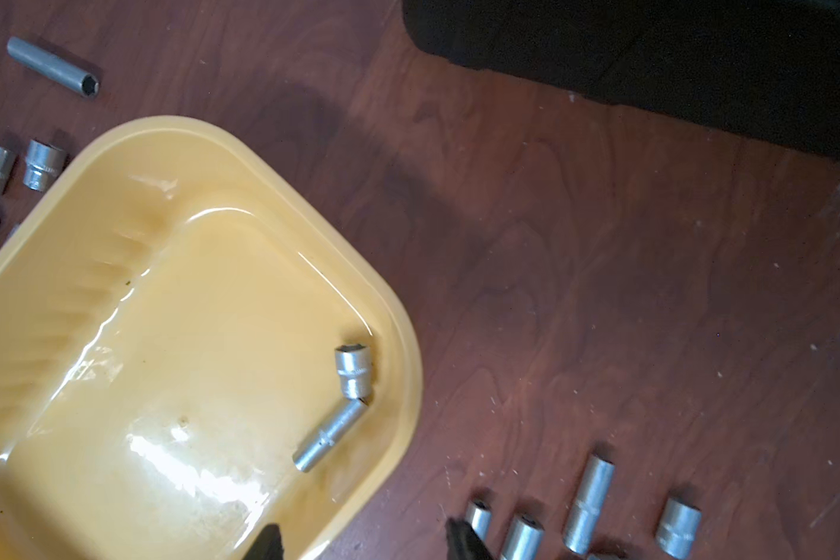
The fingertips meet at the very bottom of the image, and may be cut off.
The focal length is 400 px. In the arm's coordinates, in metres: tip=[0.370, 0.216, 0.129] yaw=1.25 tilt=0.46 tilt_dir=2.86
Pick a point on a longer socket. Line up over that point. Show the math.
Longer socket: pixel (330, 434)
Where the gripper would land: (378, 468)
Gap right in the image ≈ -0.025 m
Gap up in the image ≈ -0.003 m
Image right, in the arm's axes = (cos(yaw), sin(yaw)) = (cos(1.25), sin(1.25)) = (0.315, 0.949)
Image up, in the arm's axes = (-sin(yaw), cos(yaw)) = (-0.949, 0.315)
Move = gap right × image right + gap up × image up = -0.025 × (0.315, 0.949) + (-0.003) × (-0.949, 0.315) = (-0.005, -0.025) m
Target = tip + move = (0.370, 0.216) + (-0.005, -0.025) = (0.365, 0.191) m
Distance to move = √((-0.005)² + (-0.025)²) = 0.025 m
Lined up to begin with (within 0.02 m)? 0.025 ≥ 0.02, so no
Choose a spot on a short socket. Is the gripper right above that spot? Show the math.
Short socket: pixel (353, 373)
Where the gripper would land: (378, 468)
Gap right in the image ≈ -0.013 m
Gap up in the image ≈ 0.027 m
Image right, in the arm's axes = (cos(yaw), sin(yaw)) = (cos(1.25), sin(1.25)) = (0.315, 0.949)
Image up, in the arm's axes = (-sin(yaw), cos(yaw)) = (-0.949, 0.315)
Move = gap right × image right + gap up × image up = -0.013 × (0.315, 0.949) + 0.027 × (-0.949, 0.315) = (-0.030, -0.004) m
Target = tip + move = (0.370, 0.216) + (-0.030, -0.004) = (0.340, 0.212) m
Distance to move = √((-0.030)² + (-0.004)²) = 0.030 m
Lined up (within 0.02 m)? 0.030 ≥ 0.02, so no
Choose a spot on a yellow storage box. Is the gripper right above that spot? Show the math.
Yellow storage box: pixel (63, 251)
Where the gripper would land: (378, 468)
Gap right in the image ≈ -0.138 m
Gap up in the image ≈ 0.079 m
Image right, in the arm's axes = (cos(yaw), sin(yaw)) = (cos(1.25), sin(1.25)) = (0.315, 0.949)
Image up, in the arm's axes = (-sin(yaw), cos(yaw)) = (-0.949, 0.315)
Move = gap right × image right + gap up × image up = -0.138 × (0.315, 0.949) + 0.079 × (-0.949, 0.315) = (-0.118, -0.106) m
Target = tip + move = (0.370, 0.216) + (-0.118, -0.106) = (0.252, 0.110) m
Distance to move = √((-0.118)² + (-0.106)²) = 0.159 m
Lined up (within 0.02 m)? 0.159 ≥ 0.02, so no
